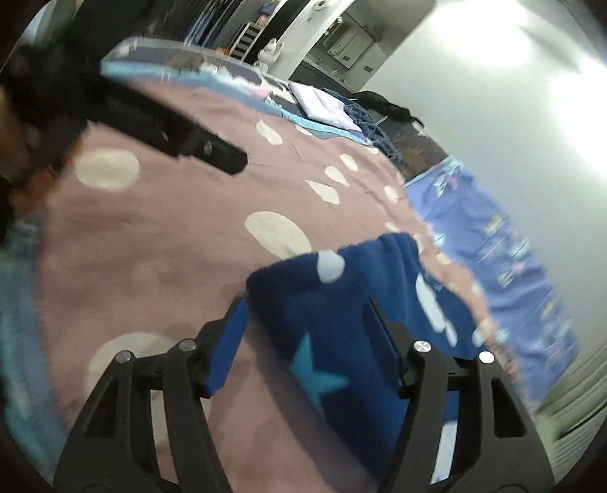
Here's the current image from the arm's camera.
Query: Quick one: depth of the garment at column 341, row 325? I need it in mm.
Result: 127 mm
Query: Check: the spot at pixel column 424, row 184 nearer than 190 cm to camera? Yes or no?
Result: yes
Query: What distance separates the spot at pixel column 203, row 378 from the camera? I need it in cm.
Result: 6.2 cm
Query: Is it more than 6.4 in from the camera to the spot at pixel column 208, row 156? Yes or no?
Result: no
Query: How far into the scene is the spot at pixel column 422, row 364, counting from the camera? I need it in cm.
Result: 6.7 cm
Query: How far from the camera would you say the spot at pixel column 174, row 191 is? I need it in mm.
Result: 171 mm
